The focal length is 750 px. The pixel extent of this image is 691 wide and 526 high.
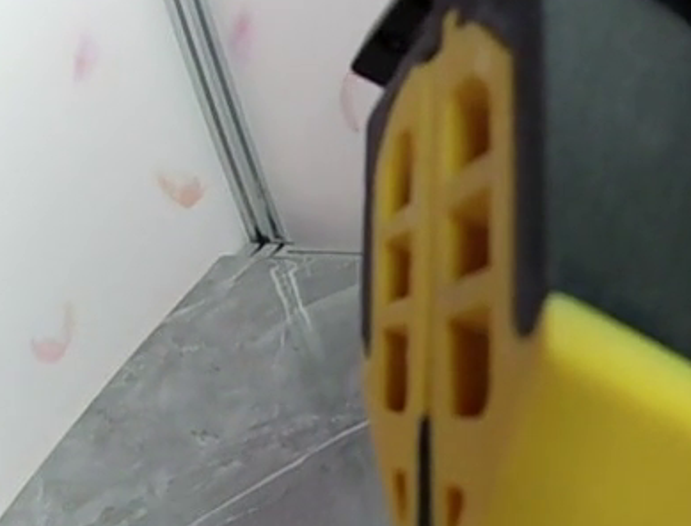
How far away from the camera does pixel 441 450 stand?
7.1 centimetres

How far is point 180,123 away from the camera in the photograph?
32.95 inches

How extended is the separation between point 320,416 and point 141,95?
0.422m

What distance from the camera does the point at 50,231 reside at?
693 mm

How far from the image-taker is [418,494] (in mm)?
76

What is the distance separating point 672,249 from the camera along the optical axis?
0.184 ft

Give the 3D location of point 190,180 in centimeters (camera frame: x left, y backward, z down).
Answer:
(18.2, -85.4, -9.9)

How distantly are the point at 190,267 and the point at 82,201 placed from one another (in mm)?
173

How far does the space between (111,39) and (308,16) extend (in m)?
0.211

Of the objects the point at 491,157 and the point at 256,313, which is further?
the point at 256,313

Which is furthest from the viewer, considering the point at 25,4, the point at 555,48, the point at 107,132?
the point at 107,132

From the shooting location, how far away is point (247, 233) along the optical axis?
93.6cm

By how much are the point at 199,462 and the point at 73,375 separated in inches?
8.22

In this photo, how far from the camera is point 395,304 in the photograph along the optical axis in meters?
0.087

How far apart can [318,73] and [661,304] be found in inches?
29.95

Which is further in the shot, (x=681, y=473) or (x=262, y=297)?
(x=262, y=297)

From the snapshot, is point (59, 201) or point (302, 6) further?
point (302, 6)

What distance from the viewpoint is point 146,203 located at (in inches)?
31.43

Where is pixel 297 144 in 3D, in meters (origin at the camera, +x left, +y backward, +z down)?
(0.058, -0.852, -0.136)

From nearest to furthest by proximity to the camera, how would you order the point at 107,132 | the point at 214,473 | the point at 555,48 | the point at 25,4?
the point at 555,48
the point at 214,473
the point at 25,4
the point at 107,132

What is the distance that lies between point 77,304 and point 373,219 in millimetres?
683

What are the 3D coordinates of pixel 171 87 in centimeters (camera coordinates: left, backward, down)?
(20.3, -81.9, -20.3)

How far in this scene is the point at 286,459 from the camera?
0.557 m
